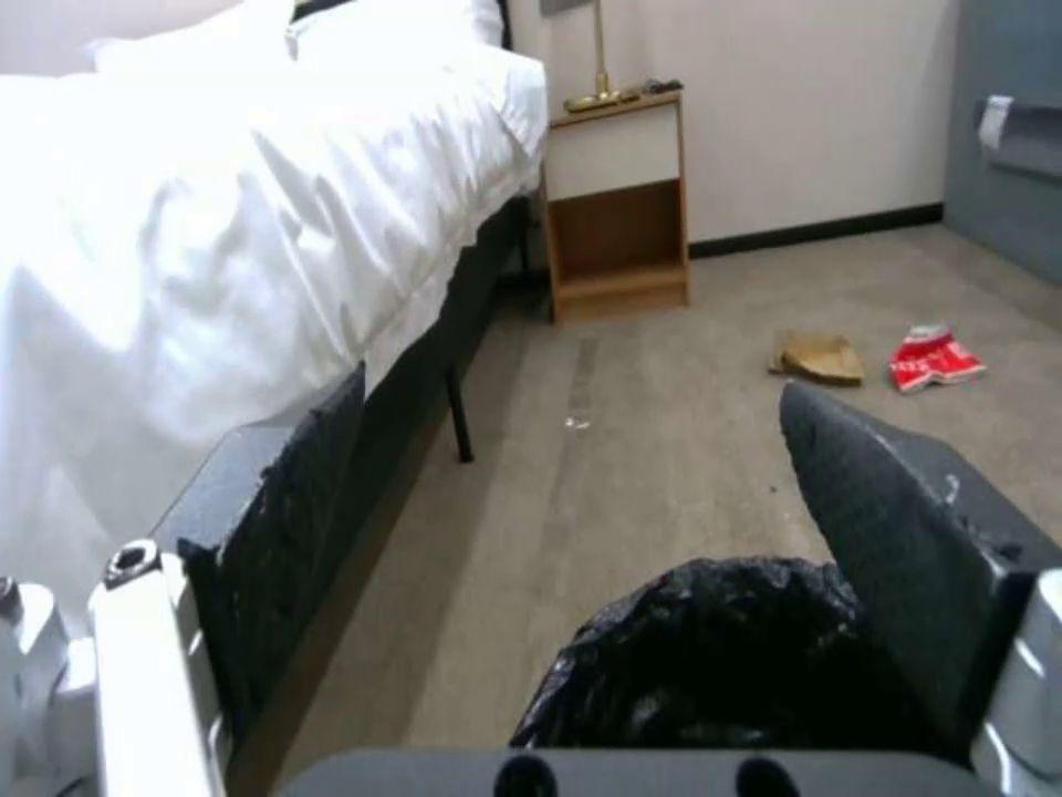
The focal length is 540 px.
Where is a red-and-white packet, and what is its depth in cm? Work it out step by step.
Pixel: (933, 356)
Edge pixels: (888, 364), (964, 347)
Span in the image = sqrt((964 - 888)**2 + (364 - 347)**2) = 78 px
Actual span ~ 14.9 cm
Depth = focal length * actual span / span in the image = 540 * 14.9 / 78 = 103.2 cm
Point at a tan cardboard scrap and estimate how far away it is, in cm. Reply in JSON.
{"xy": [819, 356], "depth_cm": 109.2}
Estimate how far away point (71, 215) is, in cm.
27.4
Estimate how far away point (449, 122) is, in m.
0.847
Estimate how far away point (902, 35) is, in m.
1.603
